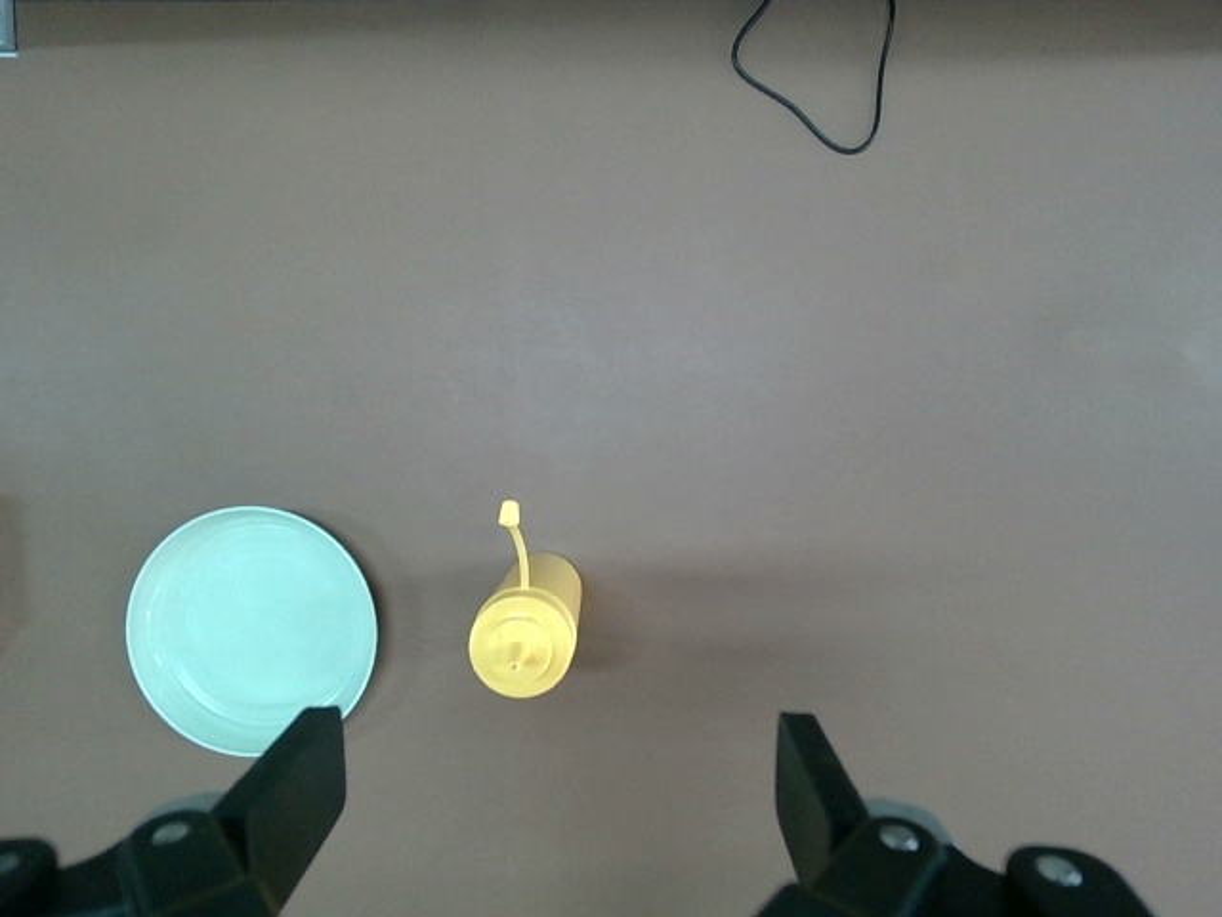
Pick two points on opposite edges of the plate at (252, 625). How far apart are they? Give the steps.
Physical span ~ 19.3 cm
Edges: (137, 676), (362, 576)
Apparent span = sqrt((362 - 137)**2 + (676 - 576)**2) = 246 px
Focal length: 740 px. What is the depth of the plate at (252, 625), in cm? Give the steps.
Depth = focal length * physical span / apparent span = 740 * 19.3 / 246 = 58.1 cm
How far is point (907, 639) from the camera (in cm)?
59.7
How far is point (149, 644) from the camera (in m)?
0.582
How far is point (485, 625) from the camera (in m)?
0.434
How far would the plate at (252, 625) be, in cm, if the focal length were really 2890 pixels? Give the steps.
Depth = focal length * physical span / apparent span = 2890 * 19.3 / 246 = 226.7 cm
